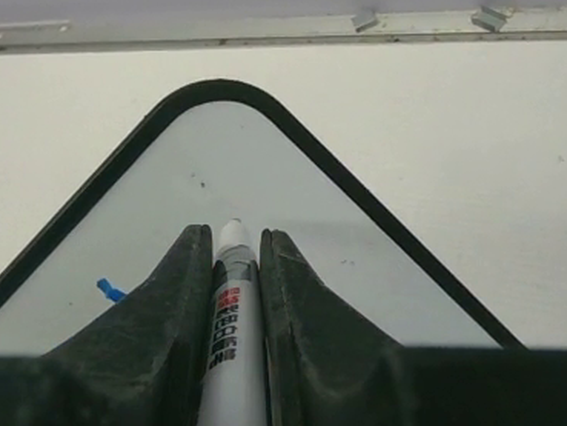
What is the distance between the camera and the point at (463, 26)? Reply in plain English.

The z-distance from the camera to the point at (463, 26) is 50.6 centimetres.

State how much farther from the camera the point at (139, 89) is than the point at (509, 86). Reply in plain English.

From the camera, the point at (139, 89) is more distant than the point at (509, 86) by 12.9 centimetres.

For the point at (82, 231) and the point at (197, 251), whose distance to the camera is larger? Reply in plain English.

Measured from the camera, the farther of the point at (82, 231) and the point at (197, 251) is the point at (82, 231).

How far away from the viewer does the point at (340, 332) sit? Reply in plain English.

The estimated depth of the point at (340, 332) from the camera is 8.8 centimetres.

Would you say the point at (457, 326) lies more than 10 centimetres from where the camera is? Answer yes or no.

Yes

